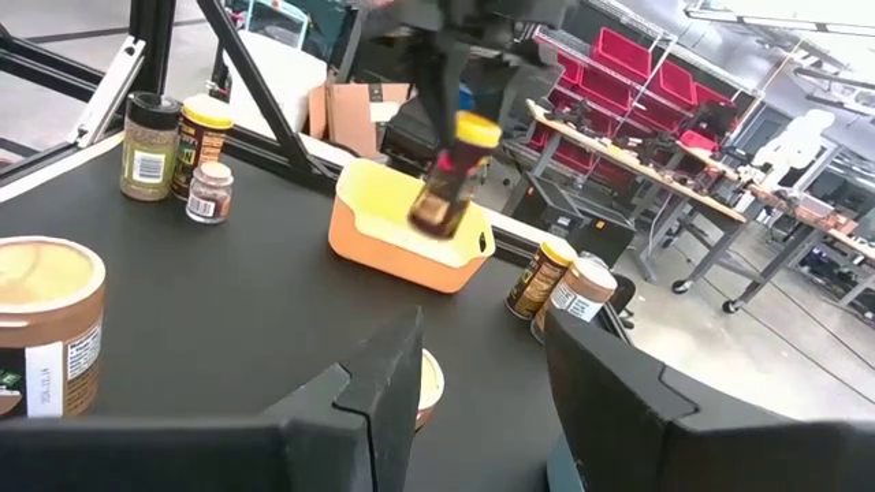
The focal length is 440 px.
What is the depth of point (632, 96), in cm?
418.5
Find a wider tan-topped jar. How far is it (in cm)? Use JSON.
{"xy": [52, 271], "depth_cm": 22.6}
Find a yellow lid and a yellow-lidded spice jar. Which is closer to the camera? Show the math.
Yellow lid: pixel (205, 110), depth: about 46.3 cm
Yellow-lidded spice jar: pixel (554, 257), depth: about 55.5 cm
Compare the depths: 46.3 < 55.5
Closer to the camera: yellow lid
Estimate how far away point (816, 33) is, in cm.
432.6
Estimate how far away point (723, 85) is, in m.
4.574
